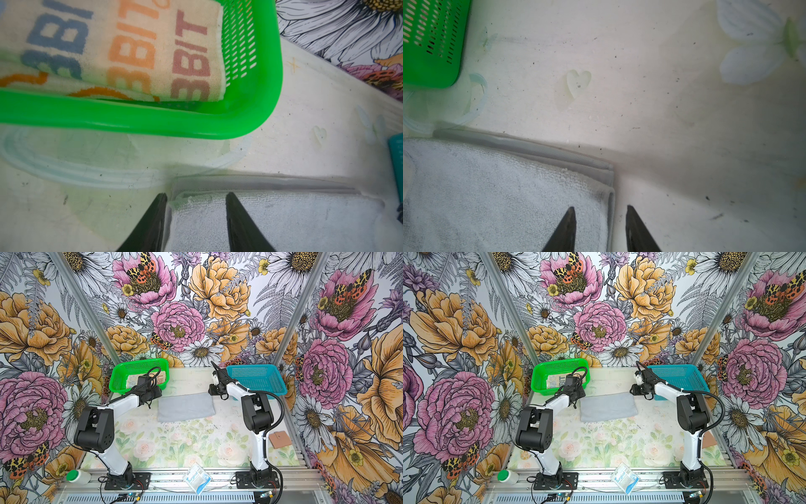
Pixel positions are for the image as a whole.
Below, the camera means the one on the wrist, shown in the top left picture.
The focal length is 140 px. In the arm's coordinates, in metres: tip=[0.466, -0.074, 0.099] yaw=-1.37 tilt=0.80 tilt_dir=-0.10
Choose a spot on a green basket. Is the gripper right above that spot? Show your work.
Green basket: at (152, 122)
Going straight down, the gripper lands at: (175, 186)
Error right in the image ≈ -0.032 m
Error up in the image ≈ 0.045 m
Image right, in the arm's axes = (cos(yaw), sin(yaw)) = (cos(-1.37), sin(-1.37)) = (0.199, -0.980)
Image up, in the arm's axes = (-sin(yaw), cos(yaw)) = (0.980, 0.199)
Move = error right * image right + error up * image up = -0.032 * (0.199, -0.980) + 0.045 * (0.980, 0.199) = (0.038, 0.040) m
New position = tip + move = (0.466, -0.074) + (0.038, 0.040) = (0.504, -0.034) m
Length of the move = sqrt(0.038^2 + 0.040^2) = 0.055 m
Lined up (within 0.02 m)? 0.055 >= 0.02, so no
